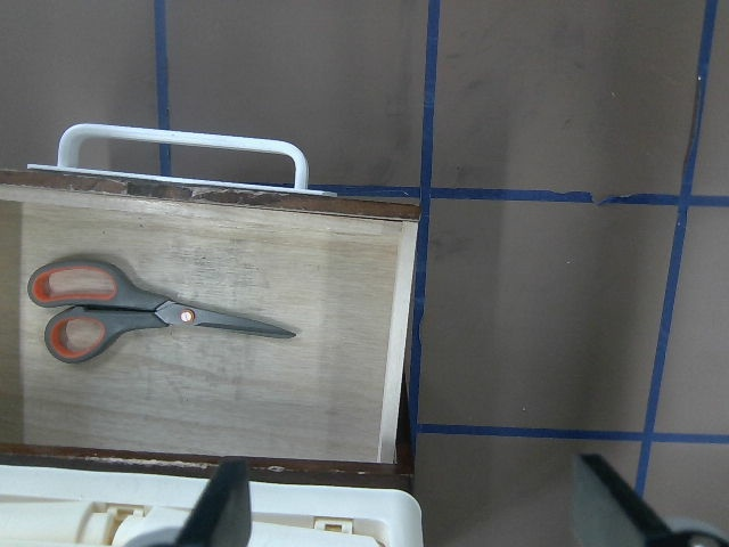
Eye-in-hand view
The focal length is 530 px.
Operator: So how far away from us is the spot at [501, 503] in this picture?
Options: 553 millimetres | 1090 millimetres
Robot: 553 millimetres
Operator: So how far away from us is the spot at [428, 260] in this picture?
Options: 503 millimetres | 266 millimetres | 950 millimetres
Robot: 503 millimetres
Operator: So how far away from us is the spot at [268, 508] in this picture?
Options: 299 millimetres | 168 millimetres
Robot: 299 millimetres
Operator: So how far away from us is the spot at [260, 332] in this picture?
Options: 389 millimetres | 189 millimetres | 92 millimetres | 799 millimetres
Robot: 389 millimetres
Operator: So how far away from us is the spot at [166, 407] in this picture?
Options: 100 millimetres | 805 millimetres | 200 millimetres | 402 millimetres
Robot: 402 millimetres
